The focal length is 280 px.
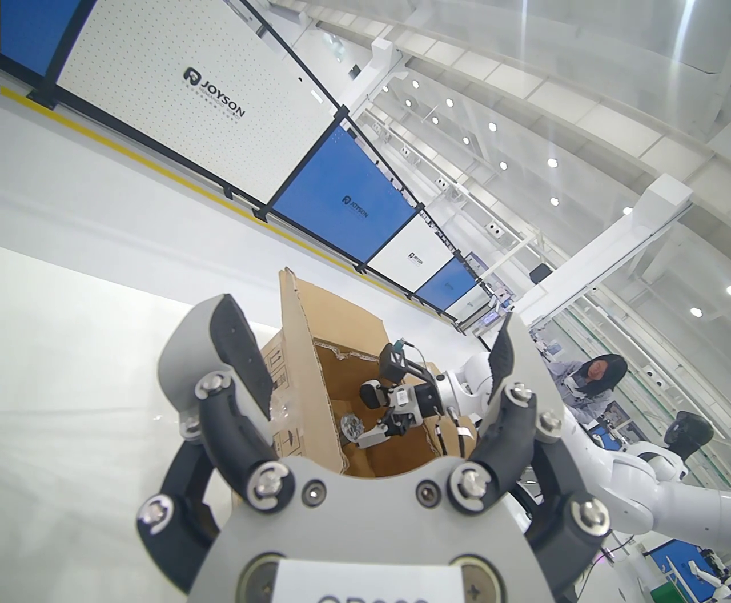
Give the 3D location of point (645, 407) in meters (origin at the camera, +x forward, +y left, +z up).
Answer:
(7.138, -7.746, -2.989)

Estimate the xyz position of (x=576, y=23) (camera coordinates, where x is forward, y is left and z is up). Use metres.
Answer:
(4.885, -4.214, 5.773)

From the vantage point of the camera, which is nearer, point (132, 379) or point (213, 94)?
point (132, 379)

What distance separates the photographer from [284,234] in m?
2.57

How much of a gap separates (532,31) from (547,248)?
5.34 meters

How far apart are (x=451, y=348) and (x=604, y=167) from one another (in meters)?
6.42

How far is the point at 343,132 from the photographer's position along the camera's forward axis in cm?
223.1

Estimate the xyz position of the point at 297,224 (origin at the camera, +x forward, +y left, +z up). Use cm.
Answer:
(268.1, 72.9, 77.2)

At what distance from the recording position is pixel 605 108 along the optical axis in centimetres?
573.5

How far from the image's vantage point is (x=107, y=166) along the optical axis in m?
1.40

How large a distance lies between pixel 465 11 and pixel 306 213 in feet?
25.62

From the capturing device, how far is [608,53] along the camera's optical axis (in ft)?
15.98

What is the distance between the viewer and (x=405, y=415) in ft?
1.43

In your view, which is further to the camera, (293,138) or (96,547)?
(293,138)

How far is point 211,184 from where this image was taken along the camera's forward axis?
214.4cm

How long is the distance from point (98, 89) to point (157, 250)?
109.0 cm

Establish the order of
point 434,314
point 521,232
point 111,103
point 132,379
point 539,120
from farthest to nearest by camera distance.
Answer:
point 521,232 > point 539,120 > point 434,314 > point 111,103 > point 132,379

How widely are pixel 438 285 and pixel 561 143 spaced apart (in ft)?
19.64

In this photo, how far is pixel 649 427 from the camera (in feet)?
22.76

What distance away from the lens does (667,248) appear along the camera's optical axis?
619.3 centimetres

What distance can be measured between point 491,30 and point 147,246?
8.91m

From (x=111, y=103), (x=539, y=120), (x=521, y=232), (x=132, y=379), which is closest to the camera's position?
(x=132, y=379)

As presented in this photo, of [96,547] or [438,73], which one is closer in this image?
[96,547]
